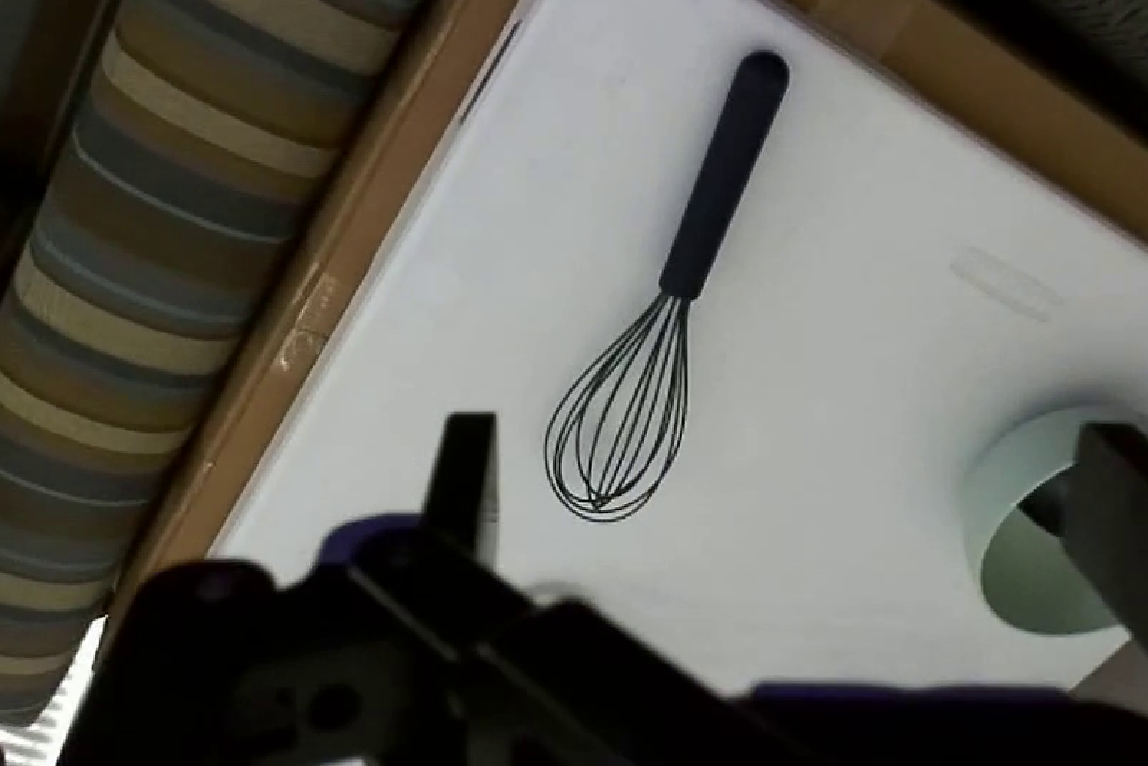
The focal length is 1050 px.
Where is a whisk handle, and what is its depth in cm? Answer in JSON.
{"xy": [759, 84], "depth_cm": 47.7}
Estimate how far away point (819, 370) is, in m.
0.59
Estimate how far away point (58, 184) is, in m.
0.56
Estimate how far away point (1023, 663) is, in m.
0.76
